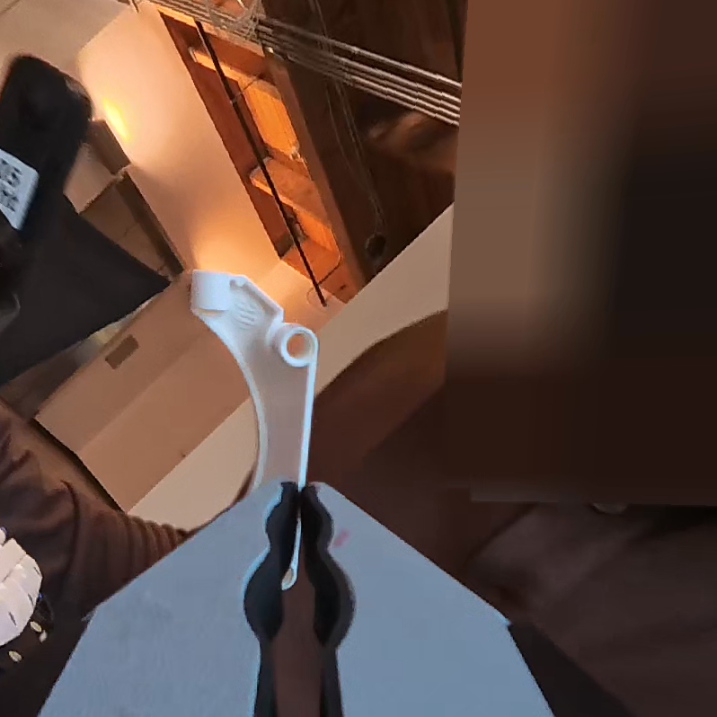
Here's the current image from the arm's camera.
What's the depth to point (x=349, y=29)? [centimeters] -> 493cm
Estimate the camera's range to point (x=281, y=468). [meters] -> 0.15m
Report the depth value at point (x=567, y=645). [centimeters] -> 26cm
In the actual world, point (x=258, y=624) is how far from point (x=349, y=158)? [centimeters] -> 552cm
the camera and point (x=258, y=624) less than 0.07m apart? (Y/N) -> N
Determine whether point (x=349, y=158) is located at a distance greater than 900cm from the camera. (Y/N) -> N
